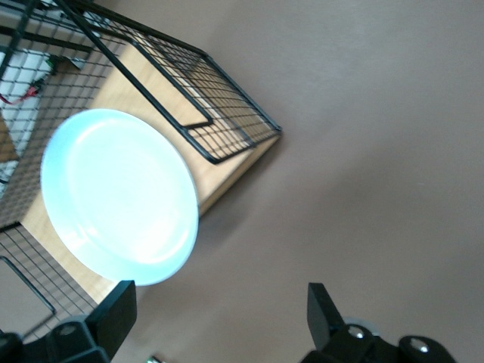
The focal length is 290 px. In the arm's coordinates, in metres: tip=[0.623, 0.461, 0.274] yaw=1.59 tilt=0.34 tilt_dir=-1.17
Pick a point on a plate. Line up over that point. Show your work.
Plate: pixel (119, 194)
Where the gripper would land: (294, 179)
Error right in the image ≈ -0.166 m
Error up in the image ≈ 0.010 m, after correcting for the viewing angle (in raw pixels, the point is below the landing spot)
Image right, in the arm's axes = (cos(yaw), sin(yaw)) = (cos(1.59), sin(1.59)) = (-0.019, 1.000)
Image up, in the arm's axes = (-sin(yaw), cos(yaw)) = (-1.000, -0.019)
Move = error right × image right + error up × image up = -0.166 × (-0.019, 1.000) + 0.010 × (-1.000, -0.019) = (-0.007, -0.166) m
Goal = tip + move = (0.623, 0.461) + (-0.007, -0.166) = (0.616, 0.295) m
Distance to move = √((-0.007)² + (-0.166)²) = 0.166 m
Already lined up (within 0.02 m)? 0.166 ≥ 0.02, so no
